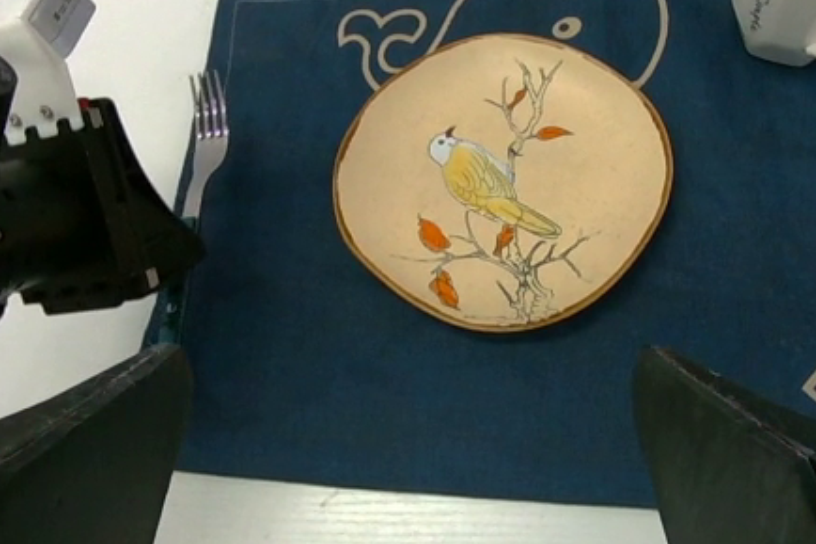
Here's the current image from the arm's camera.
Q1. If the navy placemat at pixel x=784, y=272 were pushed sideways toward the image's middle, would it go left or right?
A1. left

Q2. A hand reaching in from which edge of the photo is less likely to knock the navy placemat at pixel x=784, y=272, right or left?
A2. left

